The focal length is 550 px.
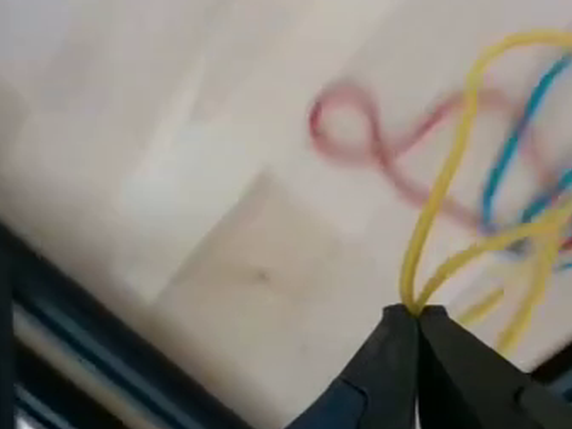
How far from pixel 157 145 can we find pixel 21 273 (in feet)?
0.284

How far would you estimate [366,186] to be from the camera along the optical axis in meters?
0.216

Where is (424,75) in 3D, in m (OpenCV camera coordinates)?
(0.050, -0.050, 0.197)

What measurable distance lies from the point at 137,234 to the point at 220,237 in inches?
1.54

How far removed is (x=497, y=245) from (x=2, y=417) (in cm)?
20.6

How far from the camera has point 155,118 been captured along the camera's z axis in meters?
0.232

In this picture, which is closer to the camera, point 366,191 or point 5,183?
point 366,191

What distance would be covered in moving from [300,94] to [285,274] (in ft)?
0.252

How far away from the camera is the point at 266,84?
0.703 ft

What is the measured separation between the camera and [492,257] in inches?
8.31

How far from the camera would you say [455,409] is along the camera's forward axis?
0.071 metres

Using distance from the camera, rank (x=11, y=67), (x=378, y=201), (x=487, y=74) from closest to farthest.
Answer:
(x=487, y=74), (x=378, y=201), (x=11, y=67)

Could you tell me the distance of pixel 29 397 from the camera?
266mm

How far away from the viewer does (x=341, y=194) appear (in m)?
0.220

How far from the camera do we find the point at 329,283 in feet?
0.769

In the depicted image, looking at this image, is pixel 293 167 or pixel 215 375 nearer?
pixel 293 167

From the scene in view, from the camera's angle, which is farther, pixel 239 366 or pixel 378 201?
pixel 239 366

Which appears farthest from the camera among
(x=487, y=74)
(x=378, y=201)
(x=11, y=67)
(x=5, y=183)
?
(x=5, y=183)

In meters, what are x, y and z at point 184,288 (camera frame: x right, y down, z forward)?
(-0.045, 0.034, 0.255)

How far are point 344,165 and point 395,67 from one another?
0.137 ft

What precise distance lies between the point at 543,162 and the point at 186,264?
0.155 m

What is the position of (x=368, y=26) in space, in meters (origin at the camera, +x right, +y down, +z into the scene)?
(0.030, -0.067, 0.197)

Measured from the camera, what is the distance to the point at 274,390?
26.1 cm
